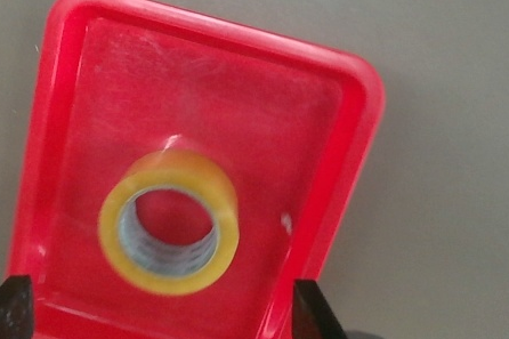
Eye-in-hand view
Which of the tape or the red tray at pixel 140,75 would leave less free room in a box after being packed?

the red tray

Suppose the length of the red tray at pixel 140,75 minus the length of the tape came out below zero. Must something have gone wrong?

yes

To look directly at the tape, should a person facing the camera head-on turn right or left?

right

